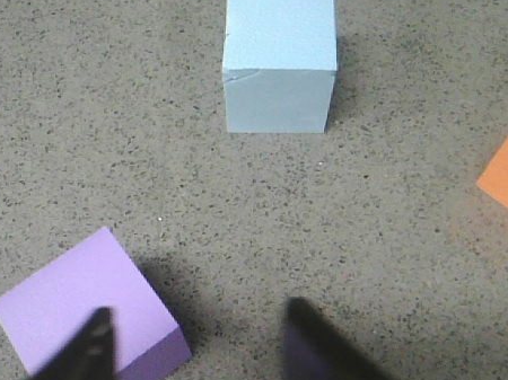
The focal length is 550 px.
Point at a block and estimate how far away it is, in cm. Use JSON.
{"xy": [281, 51], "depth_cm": 29.8}
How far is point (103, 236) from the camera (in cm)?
25.5
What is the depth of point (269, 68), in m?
0.29
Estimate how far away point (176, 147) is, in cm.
34.5
